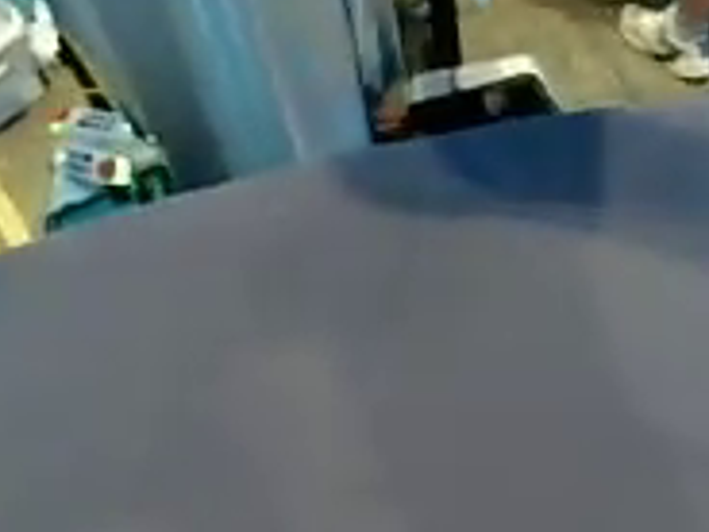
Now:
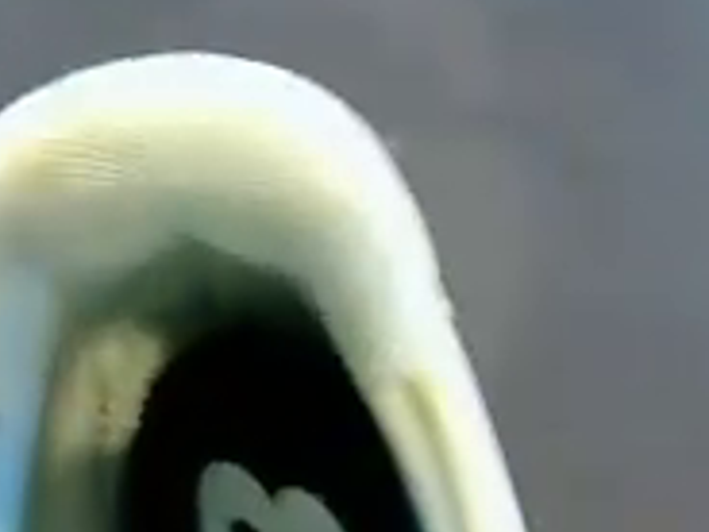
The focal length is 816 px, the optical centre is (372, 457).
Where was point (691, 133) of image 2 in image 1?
[512, 450]
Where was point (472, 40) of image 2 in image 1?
[362, 431]
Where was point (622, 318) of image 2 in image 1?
out of view
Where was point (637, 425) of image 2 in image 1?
out of view
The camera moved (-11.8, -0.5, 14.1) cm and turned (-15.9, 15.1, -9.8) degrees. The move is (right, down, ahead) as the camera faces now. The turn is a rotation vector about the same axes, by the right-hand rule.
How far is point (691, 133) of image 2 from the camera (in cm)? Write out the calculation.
In image 1: (512, 450)
Lens distortion: too large to triangulate
Depth by eye ≈ 21.4 cm
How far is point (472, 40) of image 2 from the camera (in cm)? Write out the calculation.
In image 1: (362, 431)
Lens distortion: too large to triangulate
Depth by eye ≈ 20.7 cm
